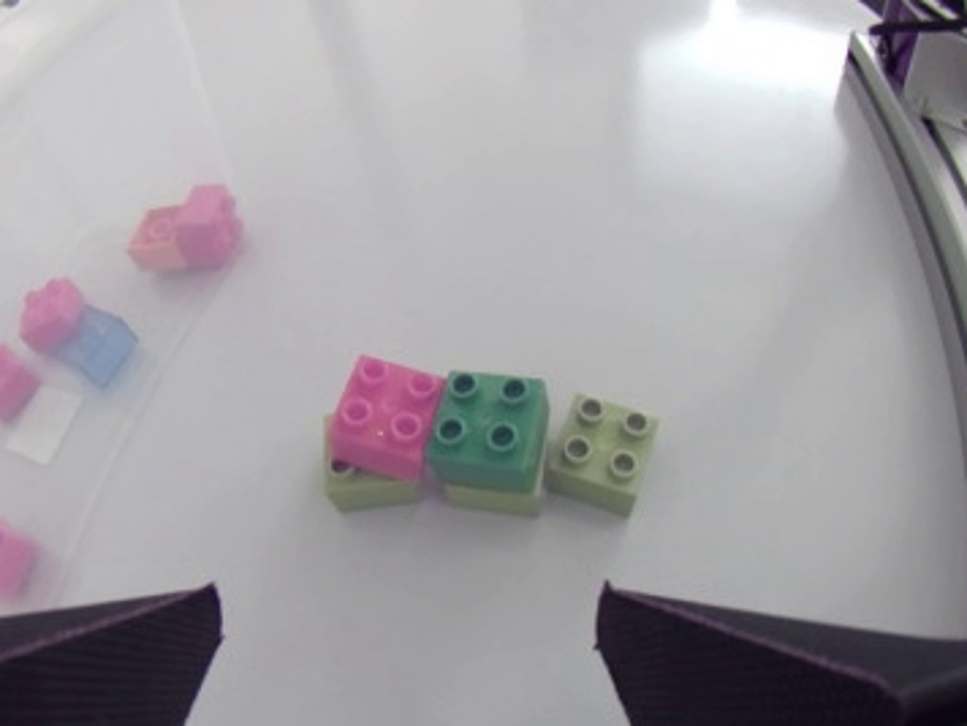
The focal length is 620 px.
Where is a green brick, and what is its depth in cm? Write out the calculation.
Pixel: (490, 425)
Edges: (433, 424), (544, 438)
Span in pixels = sqrt((544 - 433)^2 + (438 - 424)^2) = 112 px
True span ≈ 3.3 cm
Distance = focal length * true span / span in pixels = 620 * 3.3 / 112 = 18.3 cm
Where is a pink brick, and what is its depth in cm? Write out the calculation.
Pixel: (387, 406)
Edges: (370, 472), (399, 367)
Span in pixels = sqrt((399 - 370)^2 + (472 - 367)^2) = 109 px
True span ≈ 3.5 cm
Distance = focal length * true span / span in pixels = 620 * 3.5 / 109 = 19.9 cm
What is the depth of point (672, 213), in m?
0.267
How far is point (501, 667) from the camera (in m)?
0.189
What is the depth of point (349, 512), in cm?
22.5
